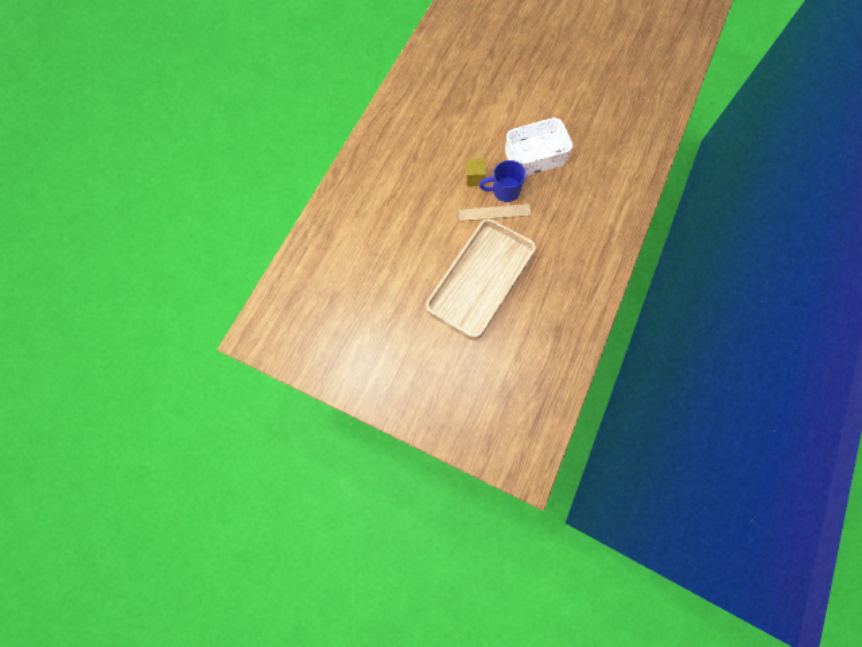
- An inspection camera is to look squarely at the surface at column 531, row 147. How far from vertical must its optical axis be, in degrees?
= 0
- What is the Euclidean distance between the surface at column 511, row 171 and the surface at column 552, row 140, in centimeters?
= 14.9
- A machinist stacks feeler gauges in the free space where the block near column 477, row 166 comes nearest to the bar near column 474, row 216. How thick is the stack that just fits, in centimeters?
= 6.0
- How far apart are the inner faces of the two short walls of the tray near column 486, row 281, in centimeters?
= 24.3
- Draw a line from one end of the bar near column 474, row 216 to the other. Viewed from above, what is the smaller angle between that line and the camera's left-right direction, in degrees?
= 3
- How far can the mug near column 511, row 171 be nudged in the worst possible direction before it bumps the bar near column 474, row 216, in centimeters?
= 1.2
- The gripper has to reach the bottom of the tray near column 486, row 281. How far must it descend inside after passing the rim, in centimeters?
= 2.5
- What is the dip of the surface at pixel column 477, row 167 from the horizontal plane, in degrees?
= 2
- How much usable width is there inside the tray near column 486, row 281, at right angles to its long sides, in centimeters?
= 12.3
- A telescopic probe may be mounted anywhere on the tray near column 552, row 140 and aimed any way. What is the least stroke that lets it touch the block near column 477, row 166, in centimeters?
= 6.3
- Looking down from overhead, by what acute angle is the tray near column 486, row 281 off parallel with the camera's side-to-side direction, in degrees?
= 57
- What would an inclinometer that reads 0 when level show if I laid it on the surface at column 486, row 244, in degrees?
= 0
